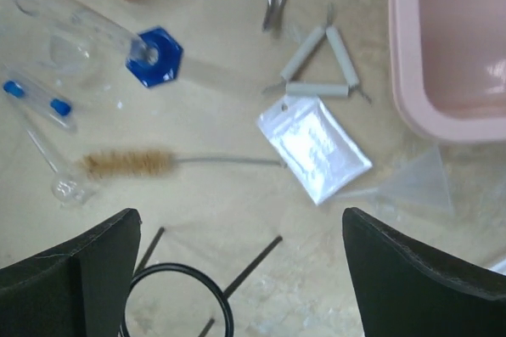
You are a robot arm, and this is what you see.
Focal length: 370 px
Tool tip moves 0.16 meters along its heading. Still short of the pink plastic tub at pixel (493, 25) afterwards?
Yes.
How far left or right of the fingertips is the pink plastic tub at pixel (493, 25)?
About 0.207 meters to the right.
